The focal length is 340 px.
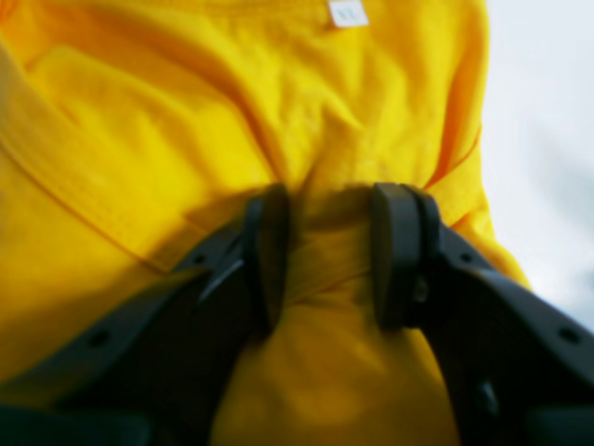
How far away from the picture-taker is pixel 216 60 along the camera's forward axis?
0.414 feet

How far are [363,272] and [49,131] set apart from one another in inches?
4.34

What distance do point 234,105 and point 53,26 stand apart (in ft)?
0.228

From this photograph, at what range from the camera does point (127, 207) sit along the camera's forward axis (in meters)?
0.114

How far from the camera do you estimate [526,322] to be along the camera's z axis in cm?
5.7

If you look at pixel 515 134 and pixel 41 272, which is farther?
pixel 515 134

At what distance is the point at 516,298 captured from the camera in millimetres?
63

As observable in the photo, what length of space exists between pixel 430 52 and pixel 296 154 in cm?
7.1

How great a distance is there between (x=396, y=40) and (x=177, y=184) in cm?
10.2

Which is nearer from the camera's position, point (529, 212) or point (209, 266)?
point (209, 266)

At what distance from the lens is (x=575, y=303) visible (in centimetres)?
12.9

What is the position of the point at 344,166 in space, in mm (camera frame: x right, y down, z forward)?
(18, -20, 121)

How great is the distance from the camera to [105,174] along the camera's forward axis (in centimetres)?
11.5

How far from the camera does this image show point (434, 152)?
126mm

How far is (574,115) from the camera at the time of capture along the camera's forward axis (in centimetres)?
16.2

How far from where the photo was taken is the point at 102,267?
11.0cm

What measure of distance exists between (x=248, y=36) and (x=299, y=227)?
0.077 m

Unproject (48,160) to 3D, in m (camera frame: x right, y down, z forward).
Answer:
(-0.076, -0.019, 0.114)

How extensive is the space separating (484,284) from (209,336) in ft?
0.211

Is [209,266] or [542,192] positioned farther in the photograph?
[542,192]

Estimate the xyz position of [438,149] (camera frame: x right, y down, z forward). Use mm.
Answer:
(56, -29, 127)
